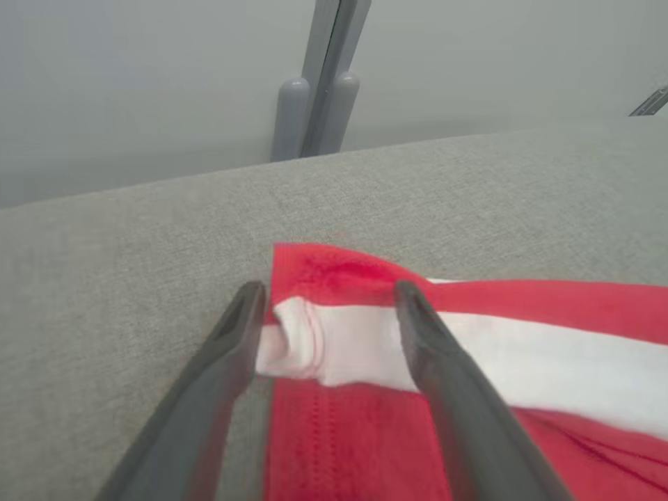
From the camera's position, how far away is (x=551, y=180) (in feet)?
0.796

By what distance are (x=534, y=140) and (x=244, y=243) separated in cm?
25.6

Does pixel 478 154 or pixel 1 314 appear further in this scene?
pixel 478 154

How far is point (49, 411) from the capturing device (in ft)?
0.292

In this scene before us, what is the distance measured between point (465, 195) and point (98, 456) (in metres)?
0.201

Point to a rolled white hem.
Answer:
(297, 342)

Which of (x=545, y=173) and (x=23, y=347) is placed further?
(x=545, y=173)

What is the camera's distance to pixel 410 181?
19.5cm

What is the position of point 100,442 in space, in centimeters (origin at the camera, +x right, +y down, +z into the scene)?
(-6.3, 5.2, 8.8)

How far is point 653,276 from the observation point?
0.691 feet

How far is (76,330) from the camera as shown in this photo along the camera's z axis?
104 mm

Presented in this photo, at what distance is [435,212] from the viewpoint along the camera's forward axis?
184 millimetres

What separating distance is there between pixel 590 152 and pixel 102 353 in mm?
369

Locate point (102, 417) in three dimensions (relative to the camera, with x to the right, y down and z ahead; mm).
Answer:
(-65, 47, 92)

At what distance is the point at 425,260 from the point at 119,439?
0.132 meters

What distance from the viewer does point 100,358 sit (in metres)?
0.101

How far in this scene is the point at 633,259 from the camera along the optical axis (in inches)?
8.40

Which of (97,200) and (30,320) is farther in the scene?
(97,200)
